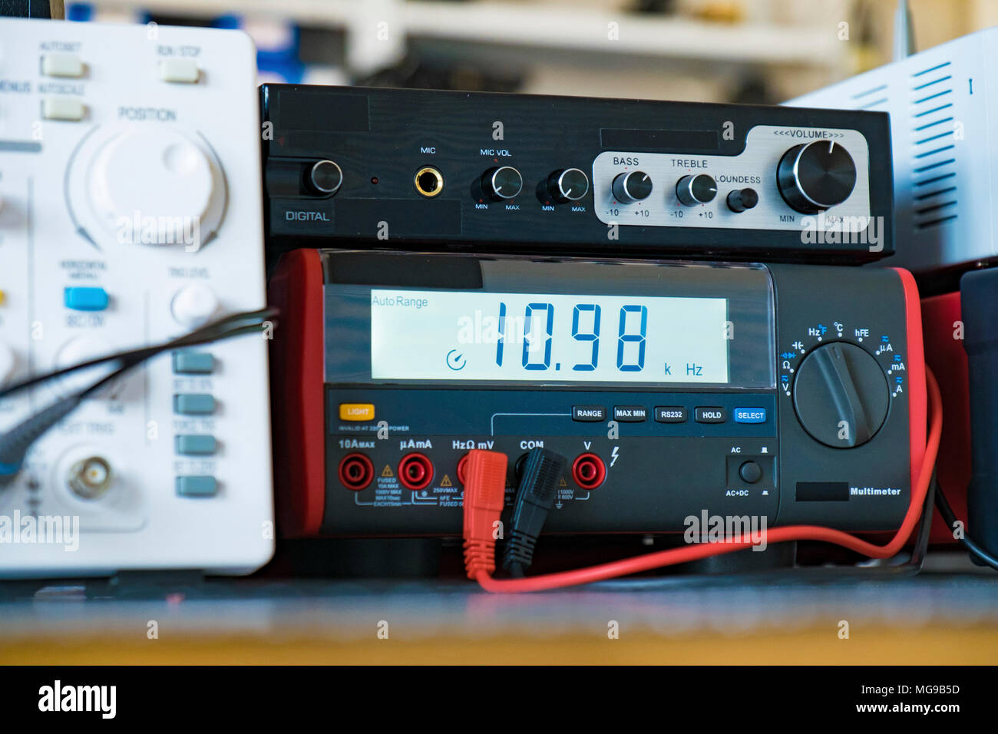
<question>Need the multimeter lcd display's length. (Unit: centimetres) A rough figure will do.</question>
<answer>13 cm</answer>
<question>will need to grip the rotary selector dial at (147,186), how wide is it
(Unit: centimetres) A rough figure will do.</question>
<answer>5 cm</answer>
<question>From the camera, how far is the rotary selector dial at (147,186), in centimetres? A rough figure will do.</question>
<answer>51 cm</answer>
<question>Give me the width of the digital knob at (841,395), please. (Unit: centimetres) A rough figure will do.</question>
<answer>4 cm</answer>
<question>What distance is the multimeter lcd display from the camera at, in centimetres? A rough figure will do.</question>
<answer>55 cm</answer>
